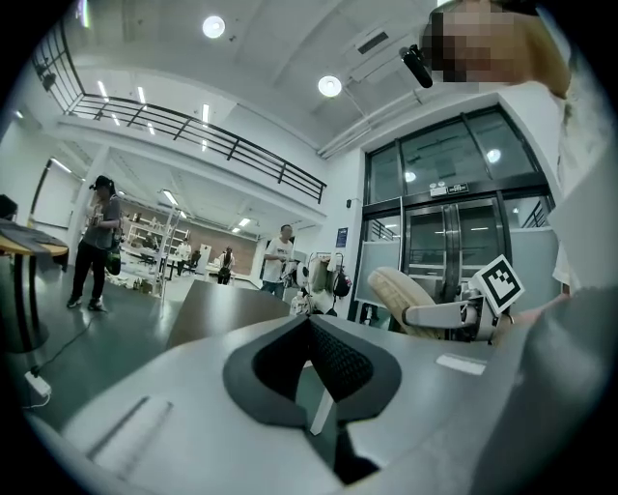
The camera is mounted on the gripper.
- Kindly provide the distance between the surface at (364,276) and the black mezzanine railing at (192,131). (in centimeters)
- Roughly 499.4 centimeters in a straight line.
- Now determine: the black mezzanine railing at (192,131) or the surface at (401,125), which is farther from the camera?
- The surface at (401,125) sits farther back.
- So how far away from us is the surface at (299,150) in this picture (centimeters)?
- The camera is 396.0 centimeters from the surface at (299,150).
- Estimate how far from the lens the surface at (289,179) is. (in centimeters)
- About 366.1 centimeters from the camera.
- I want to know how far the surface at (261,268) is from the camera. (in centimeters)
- 665.1 centimeters or so.
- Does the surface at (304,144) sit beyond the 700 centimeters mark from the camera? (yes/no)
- no
